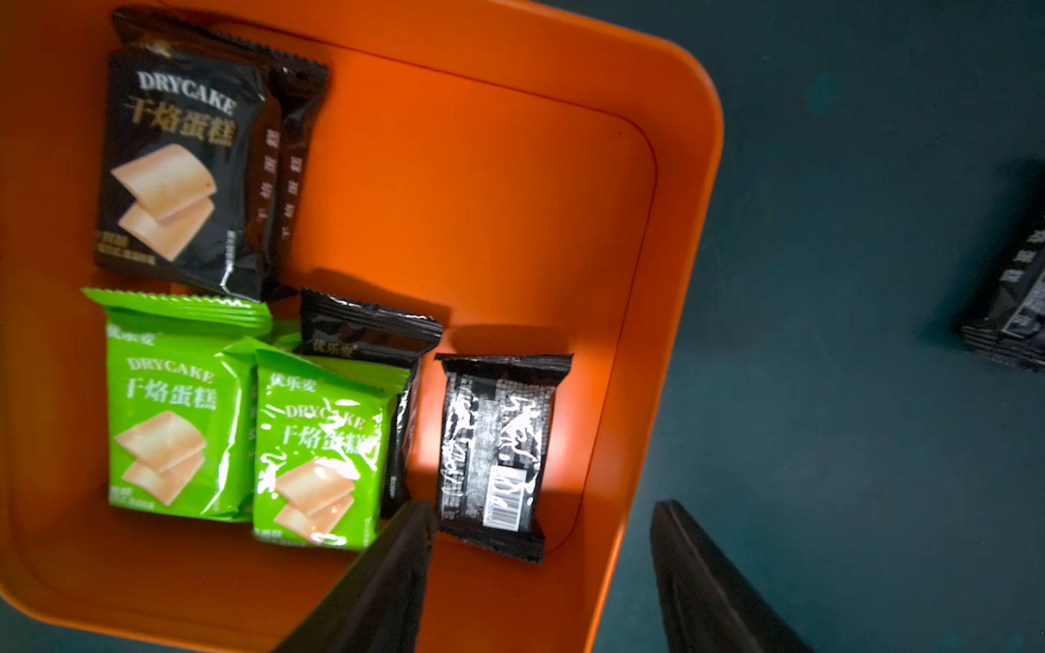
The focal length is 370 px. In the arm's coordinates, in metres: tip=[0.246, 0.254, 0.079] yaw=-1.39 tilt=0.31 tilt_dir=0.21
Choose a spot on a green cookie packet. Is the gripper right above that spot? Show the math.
Green cookie packet: at (183, 345)
Spot straight below the gripper: (529, 435)
Offset right in the picture ≈ -0.118 m
Offset up in the picture ≈ 0.038 m
Picture right, in the arm's axes = (cos(yaw), sin(yaw)) = (cos(-1.39), sin(-1.39)) = (0.180, -0.984)
Picture up, in the arm's axes = (-sin(yaw), cos(yaw)) = (0.984, 0.180)
Move = offset right × picture right + offset up × picture up = -0.118 × (0.180, -0.984) + 0.038 × (0.984, 0.180) = (0.016, 0.123) m
Target = tip + move = (0.246, 0.254) + (0.016, 0.123) = (0.262, 0.377) m
Distance to move = √(0.016² + 0.123²) = 0.124 m
Lined up (within 0.02 m)? 0.124 ≥ 0.02, so no
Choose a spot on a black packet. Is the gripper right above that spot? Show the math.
Black packet: at (498, 404)
Spot straight below the gripper: (529, 435)
Offset right in the picture ≈ -0.012 m
Offset up in the picture ≈ 0.012 m
Picture right, in the arm's axes = (cos(yaw), sin(yaw)) = (cos(-1.39), sin(-1.39)) = (0.180, -0.984)
Picture up, in the arm's axes = (-sin(yaw), cos(yaw)) = (0.984, 0.180)
Move = offset right × picture right + offset up × picture up = -0.012 × (0.180, -0.984) + 0.012 × (0.984, 0.180) = (0.010, 0.014) m
Target = tip + move = (0.246, 0.254) + (0.010, 0.014) = (0.256, 0.268) m
Distance to move = √(0.010² + 0.014²) = 0.017 m
Lined up (within 0.02 m)? 0.017 < 0.02, so yes
